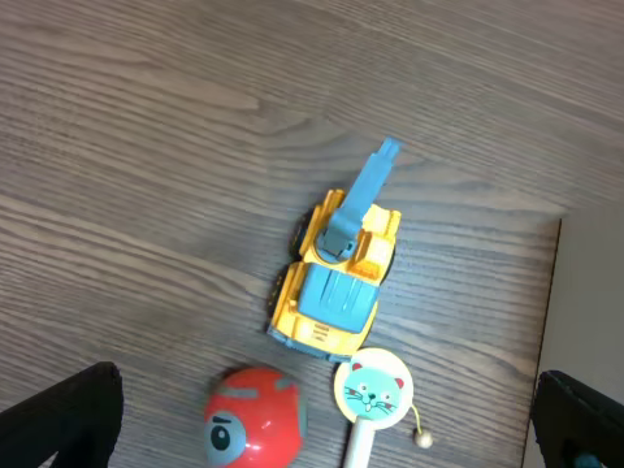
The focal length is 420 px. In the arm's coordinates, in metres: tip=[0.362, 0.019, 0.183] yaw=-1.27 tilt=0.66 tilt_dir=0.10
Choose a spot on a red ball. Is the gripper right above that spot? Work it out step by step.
Red ball: pixel (255, 411)
Spot straight below the gripper: (287, 342)
Offset right in the image ≈ -0.017 m
Offset up in the image ≈ -0.034 m
Image right, in the arm's axes = (cos(yaw), sin(yaw)) = (cos(-1.27), sin(-1.27)) = (0.296, -0.955)
Image up, in the arm's axes = (-sin(yaw), cos(yaw)) = (0.955, 0.296)
Move = offset right × image right + offset up × image up = -0.017 × (0.296, -0.955) + (-0.034) × (0.955, 0.296) = (-0.038, 0.006) m
Target = tip + move = (0.362, 0.019) + (-0.038, 0.006) = (0.324, 0.025) m
Distance to move = √((-0.038)² + 0.006²) = 0.038 m
Lined up (within 0.02 m)? 0.038 ≥ 0.02, so no
